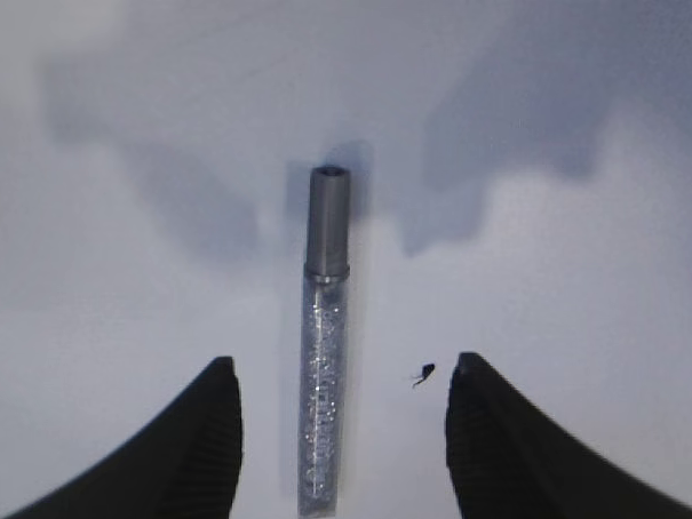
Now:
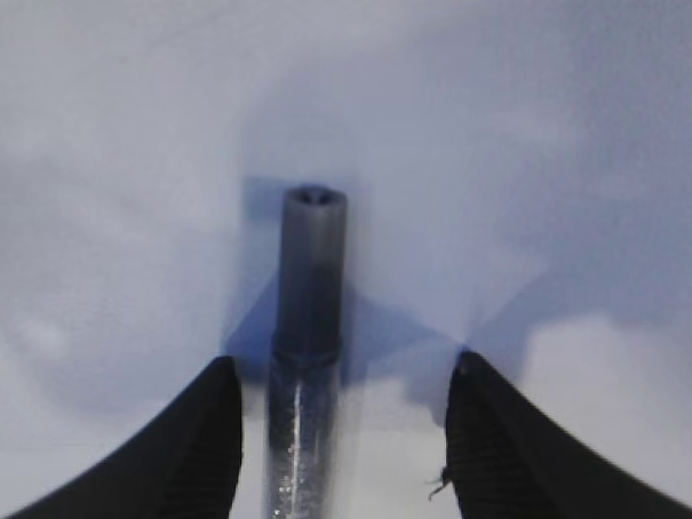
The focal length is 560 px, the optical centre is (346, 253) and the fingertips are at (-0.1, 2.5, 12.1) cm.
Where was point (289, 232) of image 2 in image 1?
[314, 194]
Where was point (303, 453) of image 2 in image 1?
[324, 341]
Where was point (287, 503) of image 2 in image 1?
[314, 379]
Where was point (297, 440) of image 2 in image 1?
[320, 332]
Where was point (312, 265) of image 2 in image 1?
[328, 214]
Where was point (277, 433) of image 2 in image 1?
[306, 328]
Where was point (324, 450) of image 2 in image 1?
[339, 341]
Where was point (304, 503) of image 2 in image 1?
[325, 379]
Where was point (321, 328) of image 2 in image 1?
[335, 256]
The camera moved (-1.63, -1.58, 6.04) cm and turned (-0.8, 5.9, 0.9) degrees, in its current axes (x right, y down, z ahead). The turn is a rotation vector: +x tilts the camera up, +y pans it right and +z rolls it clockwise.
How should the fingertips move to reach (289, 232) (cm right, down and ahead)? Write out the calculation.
Match in image 1: (314, 194)
Lens distortion: small
Without the rotation = (314, 194) rotated by (0.8, -5.9, -0.9) degrees = (254, 186)
Disparity in y = 186 − 232 = -46 px
Pixels from centre = 186 − 253 = -67 px
Depth = (focal length × move down − pixels from centre × move ahead) / disparity = (560 × (-1.58) − (-67) × 6.04) / (-46) = (-884.8 − (-404.68)) / (-46) = -480.12 / (-46) = 10.4 cm
Right of the camera = (x − centre x) × depth / focal length = (289 − 346) × 10.4 / 560 = -1.1 cm
Down from the camera = (y − centre y) × depth / focal length = (232 − 253) × 10.4 / 560 = -0.4 cm
Offset = (right, down, depth) − fingertips = (-1.1, -0.4, 10.4) − (-0.1, 2.5, 12.1) = (-1.0, -2.9, -1.7) cm
Between the fingers? no
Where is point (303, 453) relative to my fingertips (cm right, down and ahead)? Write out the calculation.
Match in image 1: (324, 341)
Lens distortion: small
Without the rotation = (324, 341) rotated by (0.8, -5.9, -0.9) degrees = (267, 335)
Disparity in y = 335 − 453 = -118 px
Pixels from centre = 335 − 253 = 82 px
Depth = (focal length × move down − pixels from centre × move ahead) / disparity = (560 × (-1.58) − 82 × 6.04) / (-118) = (-884.8 − 495.28) / (-118) = -1380.08 / (-118) = 11.7 cm
Right of the camera = (x − centre x) × depth / focal length = (303 − 346) × 11.7 / 560 = -0.9 cm
Down from the camera = (y − centre y) × depth / focal length = (453 − 253) × 11.7 / 560 = 4.2 cm
Offset = (right, down, depth) − fingertips = (-0.9, 4.2, 11.7) − (-0.1, 2.5, 12.1) = (-0.8, 1.7, -0.4) cm
Between the fingers? maybe
